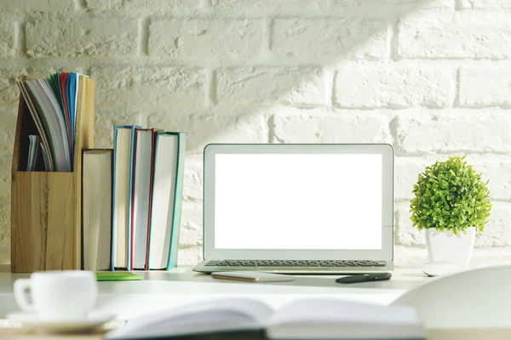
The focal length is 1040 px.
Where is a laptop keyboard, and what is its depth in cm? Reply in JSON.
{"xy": [291, 263], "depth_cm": 172.1}
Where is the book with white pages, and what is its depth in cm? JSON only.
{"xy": [122, 196], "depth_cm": 172.6}
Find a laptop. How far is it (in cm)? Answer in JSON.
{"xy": [297, 208], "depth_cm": 174.8}
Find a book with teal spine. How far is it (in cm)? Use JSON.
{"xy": [166, 200], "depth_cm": 173.4}
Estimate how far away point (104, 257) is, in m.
1.73
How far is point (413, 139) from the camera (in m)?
1.88
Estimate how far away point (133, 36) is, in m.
1.89
